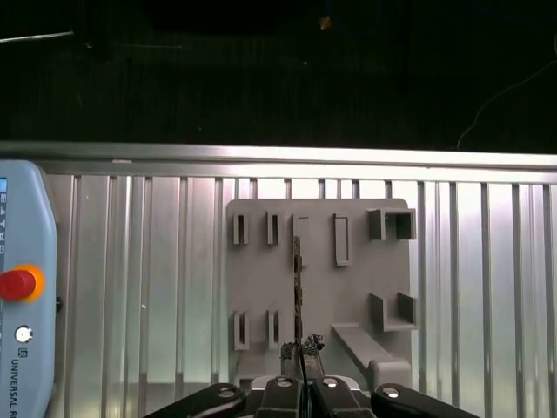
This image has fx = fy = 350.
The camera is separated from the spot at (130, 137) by 46.3 inches.
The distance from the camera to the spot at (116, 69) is 46.3 inches.
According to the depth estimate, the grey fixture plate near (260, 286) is 15.2 inches from the camera.
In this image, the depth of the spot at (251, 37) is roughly 47.8 inches.
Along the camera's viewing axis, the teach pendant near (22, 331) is 13.1 inches out.
